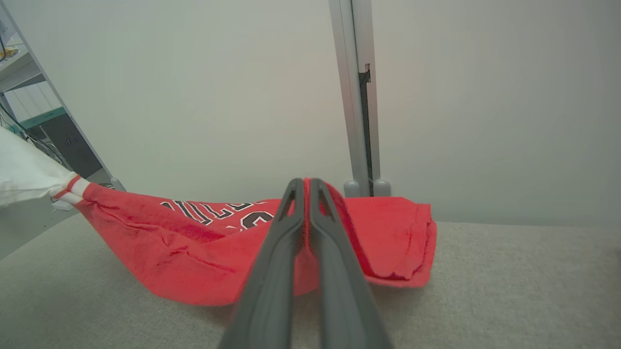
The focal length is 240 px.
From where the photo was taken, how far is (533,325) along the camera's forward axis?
0.167 m

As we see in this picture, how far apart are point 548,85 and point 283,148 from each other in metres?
0.520

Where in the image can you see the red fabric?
(194, 242)

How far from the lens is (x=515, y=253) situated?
0.745 ft

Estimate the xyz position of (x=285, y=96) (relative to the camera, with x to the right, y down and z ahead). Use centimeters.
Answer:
(-5.2, -16.7, 52.5)

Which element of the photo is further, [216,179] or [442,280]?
[216,179]

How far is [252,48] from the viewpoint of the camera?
49.2 cm

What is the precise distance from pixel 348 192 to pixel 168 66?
544 millimetres

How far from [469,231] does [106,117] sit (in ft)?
3.315

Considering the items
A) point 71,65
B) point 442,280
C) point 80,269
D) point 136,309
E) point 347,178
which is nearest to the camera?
point 442,280

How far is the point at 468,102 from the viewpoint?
0.429 metres

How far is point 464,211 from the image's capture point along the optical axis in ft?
1.784

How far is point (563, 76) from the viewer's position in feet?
1.194

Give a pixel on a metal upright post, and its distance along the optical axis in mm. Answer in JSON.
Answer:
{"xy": [356, 97], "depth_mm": 487}

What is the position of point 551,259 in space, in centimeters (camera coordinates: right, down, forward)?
(22.9, 8.3, 21.4)

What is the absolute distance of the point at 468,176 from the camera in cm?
49.9

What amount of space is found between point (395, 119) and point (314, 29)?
0.766 feet

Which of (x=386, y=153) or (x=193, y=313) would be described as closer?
(x=193, y=313)

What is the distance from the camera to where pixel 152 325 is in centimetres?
22.0
